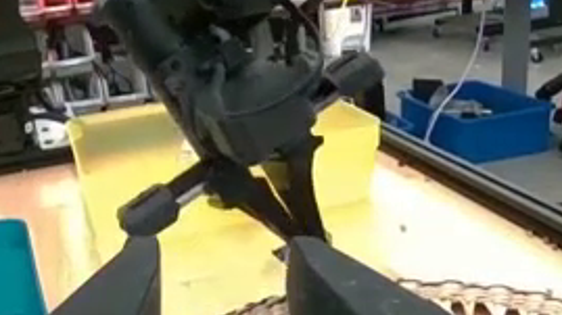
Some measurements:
[request] Is pixel x=130, y=195 further away from the camera than pixel x=429, y=174?
(A) No
(B) Yes
[reply] A
[request] how far is pixel x=431, y=265 from pixel x=161, y=57 in real life
(A) 9.7 inches
(B) 31.9 inches
(C) 5.3 inches
(D) 17.6 inches
[reply] A
[request] What depth would a depth sensor at the camera report for pixel x=431, y=265?
(A) 13.3 inches
(B) 8.9 inches
(C) 19.7 inches
[reply] C
[request] Which of pixel x=80, y=207 and pixel x=161, y=57 is at the front, depth-wise?
(A) pixel x=80, y=207
(B) pixel x=161, y=57
[reply] B
[request] What depth would a depth sensor at the camera report for pixel x=147, y=220?
(A) 58.9 inches
(B) 15.2 inches
(C) 37.5 inches
(D) 23.9 inches
[reply] B
[request] Where along the depth axis is pixel x=326, y=228, counting from the camera?
(A) 10.9 inches
(B) 22.2 inches
(C) 45.0 inches
[reply] B
[request] Please determine how far apart pixel x=80, y=207 and pixel x=130, y=195 are.
(A) 4.8 inches
(B) 2.4 inches
[reply] A
